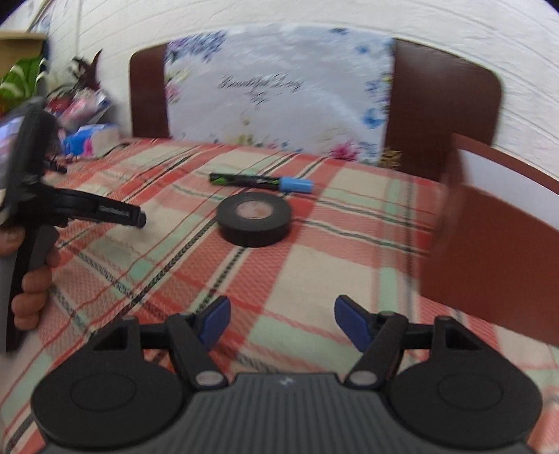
**What's the camera depth reading for the point at column 253, row 324?**
16.2 centimetres

**Need depth of the point at column 277, row 53 from the camera.**
36.8 centimetres

**The point at column 109, row 252 is how far from the camera?**
20.6 centimetres

**Taking depth into account, what's the distance between the point at column 480, row 201 and the point at column 166, row 301?**
22.0 centimetres

**Length of the straight line joining the point at column 197, row 133 and the point at column 253, row 324?**
48.6 centimetres

